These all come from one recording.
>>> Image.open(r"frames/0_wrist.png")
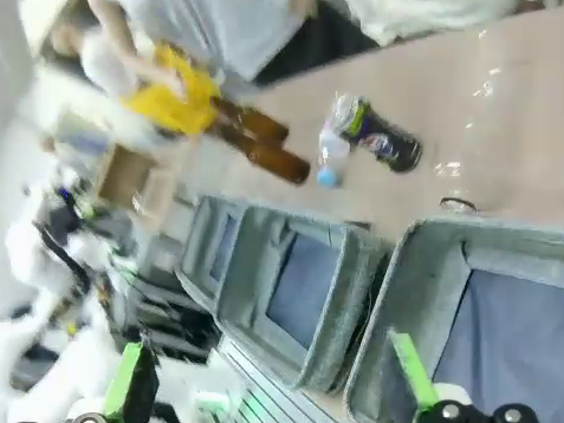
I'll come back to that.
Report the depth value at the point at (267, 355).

608 millimetres

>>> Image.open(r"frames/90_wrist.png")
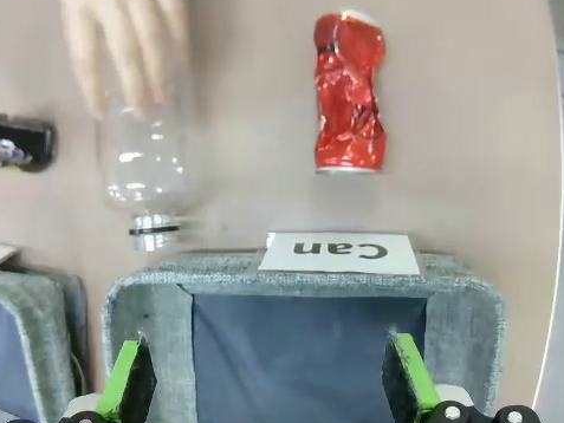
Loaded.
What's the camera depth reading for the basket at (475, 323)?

295 millimetres

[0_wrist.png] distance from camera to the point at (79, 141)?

4969 millimetres

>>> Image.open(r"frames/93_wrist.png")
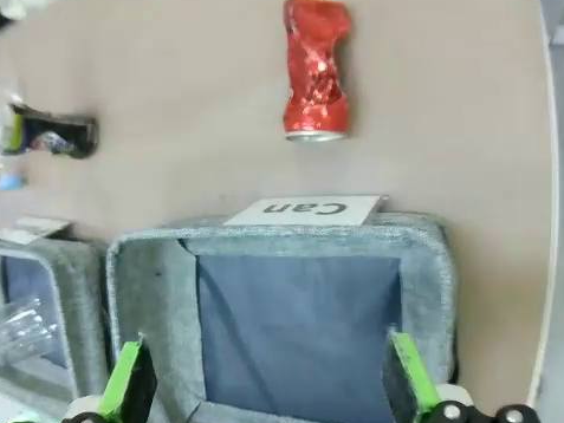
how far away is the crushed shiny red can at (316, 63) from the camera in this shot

328 millimetres

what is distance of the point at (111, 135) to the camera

477 millimetres

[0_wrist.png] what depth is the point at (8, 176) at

4525 millimetres

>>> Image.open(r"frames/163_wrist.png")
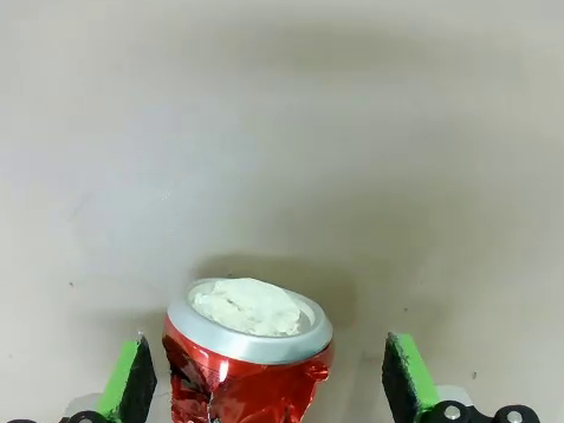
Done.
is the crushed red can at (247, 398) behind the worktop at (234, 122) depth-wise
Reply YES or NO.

NO

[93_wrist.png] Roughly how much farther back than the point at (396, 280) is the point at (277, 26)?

51 millimetres

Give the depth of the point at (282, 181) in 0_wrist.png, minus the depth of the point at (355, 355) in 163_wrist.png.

749 millimetres

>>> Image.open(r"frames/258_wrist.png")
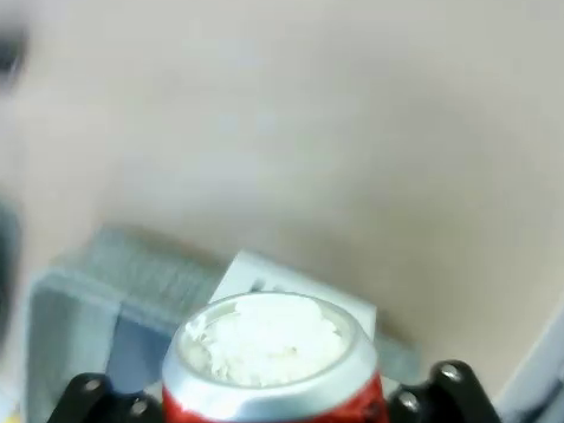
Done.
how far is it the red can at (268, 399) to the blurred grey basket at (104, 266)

197 millimetres

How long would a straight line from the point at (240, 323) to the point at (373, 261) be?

207 millimetres

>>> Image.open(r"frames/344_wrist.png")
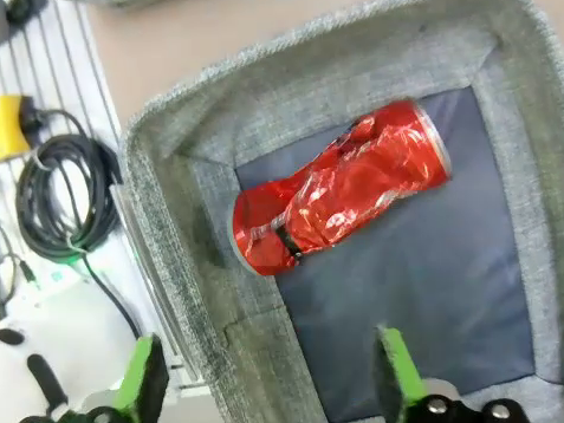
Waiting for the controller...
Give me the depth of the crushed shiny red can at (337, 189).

235 millimetres

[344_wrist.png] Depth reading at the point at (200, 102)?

220 millimetres

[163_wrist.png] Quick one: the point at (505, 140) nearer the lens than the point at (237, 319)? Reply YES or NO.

NO

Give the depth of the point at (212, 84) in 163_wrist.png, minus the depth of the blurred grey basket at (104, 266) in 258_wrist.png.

-111 millimetres

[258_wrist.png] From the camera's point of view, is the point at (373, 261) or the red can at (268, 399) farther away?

The point at (373, 261)

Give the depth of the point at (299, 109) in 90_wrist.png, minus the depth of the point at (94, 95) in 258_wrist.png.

53 millimetres

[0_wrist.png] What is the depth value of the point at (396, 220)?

581 millimetres

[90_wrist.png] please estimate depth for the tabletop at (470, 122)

336 millimetres

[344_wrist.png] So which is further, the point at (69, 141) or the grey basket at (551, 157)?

The point at (69, 141)

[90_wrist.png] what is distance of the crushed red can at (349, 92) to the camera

307 millimetres

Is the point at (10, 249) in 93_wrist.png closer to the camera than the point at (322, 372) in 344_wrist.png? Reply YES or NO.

NO

